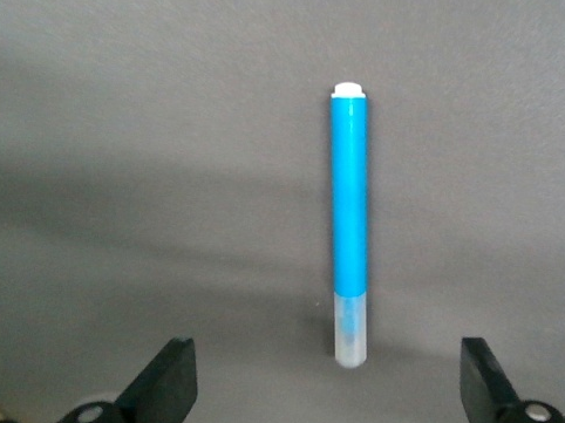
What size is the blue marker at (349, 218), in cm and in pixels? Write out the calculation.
Actual size ≈ 13.7 cm
Opposite edges: (349, 82), (349, 367)
Size in the image = 367 - 82 = 285 px
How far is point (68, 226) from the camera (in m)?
0.226
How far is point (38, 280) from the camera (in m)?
0.231
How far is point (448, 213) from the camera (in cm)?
21.8
